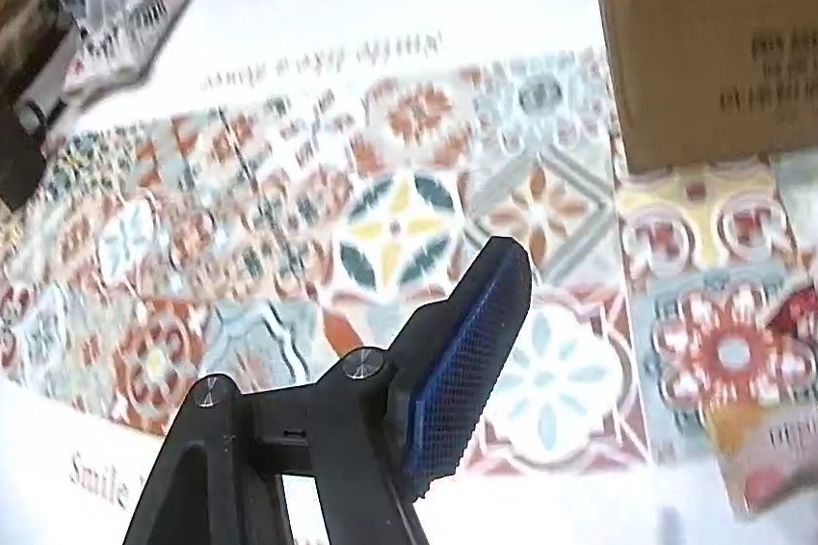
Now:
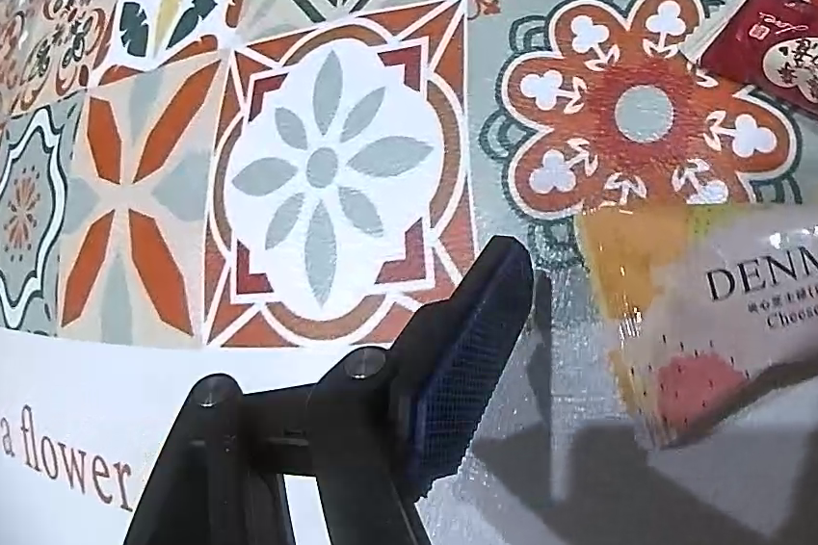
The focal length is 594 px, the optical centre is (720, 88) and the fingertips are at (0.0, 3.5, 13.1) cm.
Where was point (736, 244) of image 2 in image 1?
[783, 420]
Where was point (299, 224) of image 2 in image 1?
[531, 411]
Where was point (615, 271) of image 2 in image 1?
[724, 436]
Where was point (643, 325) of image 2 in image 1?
[737, 461]
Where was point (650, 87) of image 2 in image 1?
[737, 339]
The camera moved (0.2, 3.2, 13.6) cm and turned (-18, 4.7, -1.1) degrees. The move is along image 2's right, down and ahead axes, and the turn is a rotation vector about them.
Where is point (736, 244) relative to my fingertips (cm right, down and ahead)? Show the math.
In image 1: (783, 420)
Lens distortion: too large to triangulate
Depth ≈ 11.0 cm
Right of the camera = (x - centre x) × depth / focal length = (736 - 720) × 11.0 / 594 = 0.3 cm
Down from the camera = (y - centre y) × depth / focal length = (244 - 88) × 11.0 / 594 = 2.9 cm
Offset = (right, down, depth) - fingertips = (0.3, 2.9, 11.0) - (0.0, 3.5, 13.1) = (0.3, -0.6, -2.1) cm
If I closed now, would that point be between the fingertips? maybe
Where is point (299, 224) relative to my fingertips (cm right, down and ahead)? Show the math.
In image 1: (531, 411)
Lens distortion: too large to triangulate
Depth ≈ 12.5 cm
Right of the camera ≈ -11.1 cm
Down from the camera ≈ 3.6 cm
Offset = (right, down, depth) - fingertips = (-11.1, 3.6, 12.5) - (0.0, 3.5, 13.1) = (-11.1, 0.1, -0.6) cm
If I closed now, would that point be between the fingertips? no
